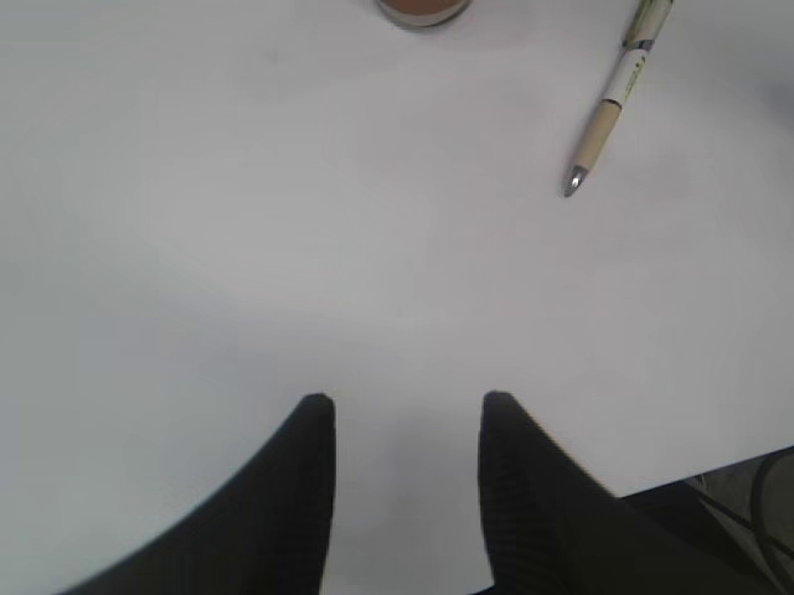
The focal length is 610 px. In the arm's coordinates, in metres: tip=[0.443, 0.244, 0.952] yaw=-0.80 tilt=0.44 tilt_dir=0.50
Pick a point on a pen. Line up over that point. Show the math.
Pen: at (602, 129)
Going straight down, the gripper lands at: (356, 361)
Offset right in the image ~ 0.126 m
Offset up in the image ~ 0.121 m
Image right, in the arm's axes = (cos(yaw), sin(yaw)) = (cos(-0.80), sin(-0.80)) = (0.697, -0.717)
Image up, in the arm's axes = (-sin(yaw), cos(yaw)) = (0.717, 0.697)
Move = offset right * image right + offset up * image up = 0.126 * (0.697, -0.717) + 0.121 * (0.717, 0.697) = (0.175, -0.006) m
Target = tip + move = (0.443, 0.244) + (0.175, -0.006) = (0.618, 0.238) m
Distance to move = sqrt(0.175**2 + (-0.006)**2) = 0.175 m
Already lined up (within 0.02 m)? 0.175 >= 0.02, so no
